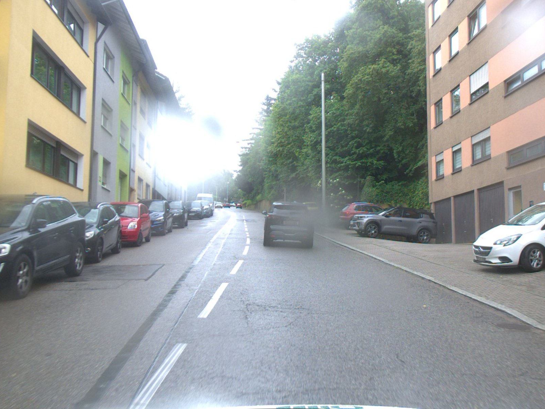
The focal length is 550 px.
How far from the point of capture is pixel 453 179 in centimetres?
2652

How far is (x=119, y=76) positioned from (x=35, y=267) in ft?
72.5

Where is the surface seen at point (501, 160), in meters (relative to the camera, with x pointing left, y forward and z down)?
(-9.13, 21.65, -1.69)

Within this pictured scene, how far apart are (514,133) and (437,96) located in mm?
8640

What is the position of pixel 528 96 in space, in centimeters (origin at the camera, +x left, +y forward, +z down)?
(-930, 1964, -374)

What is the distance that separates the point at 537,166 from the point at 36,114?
17.0 meters

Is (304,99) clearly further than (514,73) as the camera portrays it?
Yes

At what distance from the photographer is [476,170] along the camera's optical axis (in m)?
23.9

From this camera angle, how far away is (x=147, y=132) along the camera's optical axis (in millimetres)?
39225

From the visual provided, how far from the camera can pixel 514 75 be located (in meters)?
20.8

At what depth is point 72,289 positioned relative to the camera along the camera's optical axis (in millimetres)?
10002

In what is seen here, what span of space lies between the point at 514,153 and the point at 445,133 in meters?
6.96

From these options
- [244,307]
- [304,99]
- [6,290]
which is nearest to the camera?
[244,307]

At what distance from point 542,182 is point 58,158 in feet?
57.2

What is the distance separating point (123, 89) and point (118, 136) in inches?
145

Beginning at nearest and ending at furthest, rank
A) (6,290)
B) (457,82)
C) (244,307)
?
(244,307) → (6,290) → (457,82)

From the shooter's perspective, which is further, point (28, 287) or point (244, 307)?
point (28, 287)

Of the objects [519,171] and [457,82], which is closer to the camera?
[519,171]

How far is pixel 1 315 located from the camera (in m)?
7.99

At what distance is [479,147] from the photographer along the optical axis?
79.1 ft

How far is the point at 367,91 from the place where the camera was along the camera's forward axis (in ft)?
121

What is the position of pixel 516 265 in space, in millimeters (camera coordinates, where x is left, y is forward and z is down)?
(-5265, 11702, 1259)

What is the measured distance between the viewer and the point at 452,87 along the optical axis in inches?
1050
